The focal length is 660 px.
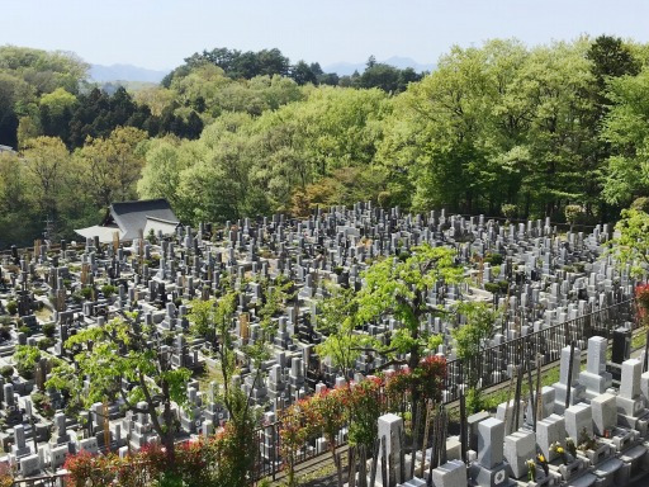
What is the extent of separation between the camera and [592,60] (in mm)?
41469

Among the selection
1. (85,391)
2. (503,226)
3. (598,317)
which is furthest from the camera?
(503,226)

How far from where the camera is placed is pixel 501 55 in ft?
146

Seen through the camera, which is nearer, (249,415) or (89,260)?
(249,415)

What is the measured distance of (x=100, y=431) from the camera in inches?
663

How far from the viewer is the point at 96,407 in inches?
694

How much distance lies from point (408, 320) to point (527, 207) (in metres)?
34.9

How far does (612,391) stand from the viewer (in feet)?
43.5

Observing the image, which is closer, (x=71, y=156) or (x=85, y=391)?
(x=85, y=391)

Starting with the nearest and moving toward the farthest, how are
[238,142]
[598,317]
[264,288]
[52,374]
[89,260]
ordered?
[52,374]
[598,317]
[264,288]
[89,260]
[238,142]

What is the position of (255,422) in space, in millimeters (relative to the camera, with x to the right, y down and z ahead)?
(-1204, 3122, 11468)

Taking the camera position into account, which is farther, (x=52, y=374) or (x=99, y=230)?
(x=99, y=230)

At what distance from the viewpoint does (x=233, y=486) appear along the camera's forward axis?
415 inches

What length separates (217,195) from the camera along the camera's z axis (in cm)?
4934

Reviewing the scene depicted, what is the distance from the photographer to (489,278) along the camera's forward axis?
95.9 ft

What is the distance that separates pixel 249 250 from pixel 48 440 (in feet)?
67.6

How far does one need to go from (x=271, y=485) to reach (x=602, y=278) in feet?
63.9

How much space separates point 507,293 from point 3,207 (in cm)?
4019

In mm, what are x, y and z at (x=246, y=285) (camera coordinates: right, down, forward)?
(-3336, 1814, 28145)

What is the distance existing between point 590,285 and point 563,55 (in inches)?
892

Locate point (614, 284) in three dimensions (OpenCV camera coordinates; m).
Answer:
(10.79, 1.53, 24.97)

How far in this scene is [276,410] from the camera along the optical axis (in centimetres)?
1572

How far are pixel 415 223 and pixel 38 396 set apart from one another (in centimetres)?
2588
